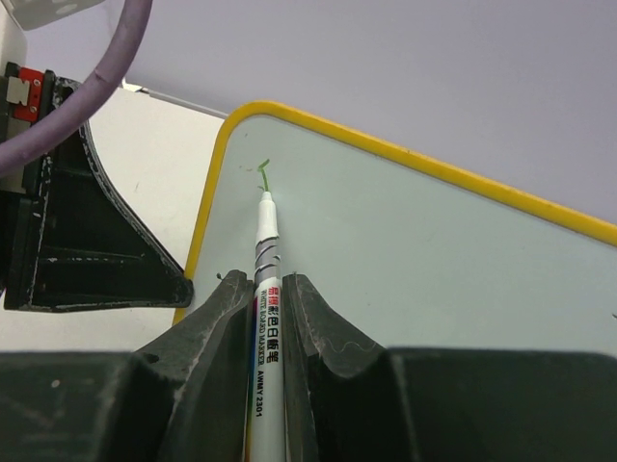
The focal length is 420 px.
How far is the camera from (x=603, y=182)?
0.506 meters

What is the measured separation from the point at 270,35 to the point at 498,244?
0.488m

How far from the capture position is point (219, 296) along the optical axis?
11.2cm

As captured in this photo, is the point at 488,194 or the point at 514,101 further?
the point at 514,101

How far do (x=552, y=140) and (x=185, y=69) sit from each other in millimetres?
519

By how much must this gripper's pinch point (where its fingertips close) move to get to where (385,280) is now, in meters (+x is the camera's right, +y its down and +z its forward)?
(0.047, 0.003, 0.034)

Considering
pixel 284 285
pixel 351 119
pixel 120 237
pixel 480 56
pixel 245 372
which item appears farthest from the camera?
pixel 351 119

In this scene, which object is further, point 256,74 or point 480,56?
point 256,74

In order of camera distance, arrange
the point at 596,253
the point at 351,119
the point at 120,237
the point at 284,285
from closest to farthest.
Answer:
1. the point at 284,285
2. the point at 596,253
3. the point at 120,237
4. the point at 351,119

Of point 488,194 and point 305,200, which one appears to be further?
point 305,200

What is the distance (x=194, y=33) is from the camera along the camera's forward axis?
1.956ft

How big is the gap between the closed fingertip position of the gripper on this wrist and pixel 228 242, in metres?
0.070

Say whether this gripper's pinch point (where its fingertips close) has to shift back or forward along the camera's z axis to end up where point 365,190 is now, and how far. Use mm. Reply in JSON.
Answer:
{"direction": "forward", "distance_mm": 32}

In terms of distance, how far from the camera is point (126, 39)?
112 mm

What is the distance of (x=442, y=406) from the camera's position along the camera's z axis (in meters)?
0.031

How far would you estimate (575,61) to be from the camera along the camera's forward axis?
0.437 metres

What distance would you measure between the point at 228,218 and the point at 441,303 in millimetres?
107

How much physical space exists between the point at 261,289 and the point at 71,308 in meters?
0.108

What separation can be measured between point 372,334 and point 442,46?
1.317ft

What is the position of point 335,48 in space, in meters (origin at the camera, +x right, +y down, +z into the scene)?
(0.034, -0.230, 0.528)

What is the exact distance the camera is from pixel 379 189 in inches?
7.00

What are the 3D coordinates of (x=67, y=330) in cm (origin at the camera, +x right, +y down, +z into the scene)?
(-23.0, 9.5, 38.0)

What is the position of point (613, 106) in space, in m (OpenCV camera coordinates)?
(0.312, -0.128, 0.450)

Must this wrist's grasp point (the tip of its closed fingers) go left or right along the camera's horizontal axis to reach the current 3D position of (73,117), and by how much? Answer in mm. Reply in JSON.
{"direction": "left", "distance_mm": 50}

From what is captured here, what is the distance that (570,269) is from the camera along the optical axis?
15.3 cm

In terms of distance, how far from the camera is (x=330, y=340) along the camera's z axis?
8.5 cm

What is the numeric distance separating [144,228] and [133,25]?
112 mm
